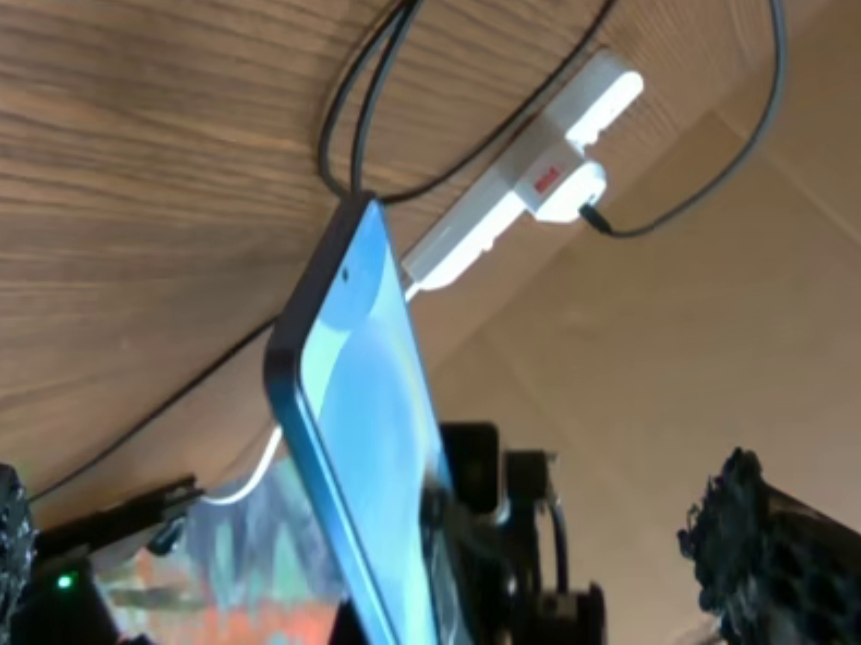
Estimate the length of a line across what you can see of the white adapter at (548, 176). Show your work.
True span ≈ 20.0 cm
Edges: (448, 284), (640, 79)
Apparent span = √((640 − 448)² + (284 − 79)²) = 281 px
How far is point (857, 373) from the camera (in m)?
0.71
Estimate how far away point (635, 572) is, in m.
0.82
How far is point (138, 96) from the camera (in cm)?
23.1
